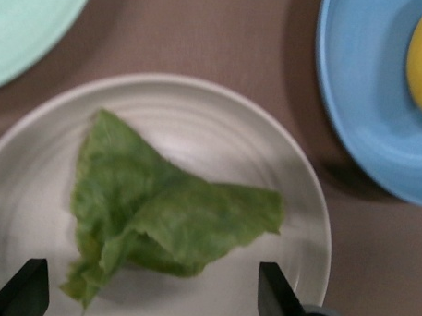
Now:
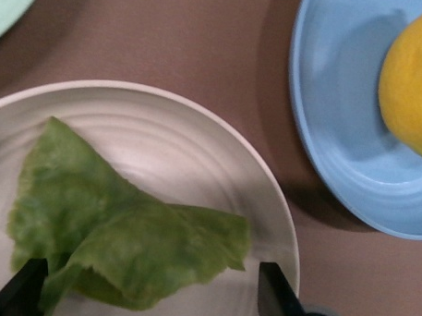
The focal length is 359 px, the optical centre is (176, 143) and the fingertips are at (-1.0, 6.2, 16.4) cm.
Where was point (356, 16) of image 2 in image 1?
out of view
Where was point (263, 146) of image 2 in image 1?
[293, 126]
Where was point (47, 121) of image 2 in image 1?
[98, 113]
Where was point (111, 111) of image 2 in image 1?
[153, 101]
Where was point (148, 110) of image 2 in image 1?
[185, 99]
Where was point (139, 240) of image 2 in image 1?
[184, 210]
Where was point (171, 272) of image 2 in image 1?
[214, 237]
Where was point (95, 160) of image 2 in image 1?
[141, 144]
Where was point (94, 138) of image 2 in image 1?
[139, 126]
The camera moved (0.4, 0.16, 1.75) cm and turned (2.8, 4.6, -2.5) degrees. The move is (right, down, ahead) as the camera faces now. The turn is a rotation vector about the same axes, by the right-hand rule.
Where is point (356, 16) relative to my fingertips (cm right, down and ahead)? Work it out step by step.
Same point in image 1: out of view, so can't triangulate
Depth: about 21.0 cm
Right of the camera: about 10.7 cm
Down from the camera: about -7.5 cm
From the fingertips = (right, down, depth) - fingertips = (10.7, -7.5, 21.0) - (-1.0, 6.2, 16.4) = (11.7, -13.7, 4.6) cm
Would closing now pinch that exact spot? no
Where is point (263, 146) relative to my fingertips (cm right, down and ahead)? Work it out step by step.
Same point in image 1: (293, 126)
Lens distortion: small
Corrected for the turn = (293, 126) rotated by (-2.8, -4.6, 2.5) degrees = (262, 148)
Parallax in y = 148 - 146 = 2 px, too small to triangulate
Depth: about 20.4 cm
Right of the camera = (x - centre x) * depth / focal length = (263 - 176) * 20.4 / 359 = 4.9 cm
Down from the camera = (y - centre y) * depth / focal length = (146 - 143) * 20.4 / 359 = 0.2 cm
From the fingertips = (right, down, depth) - fingertips = (4.9, 0.2, 20.4) - (-1.0, 6.2, 16.4) = (5.9, -6.0, 4.0) cm
Would closing now pinch that exact spot? no
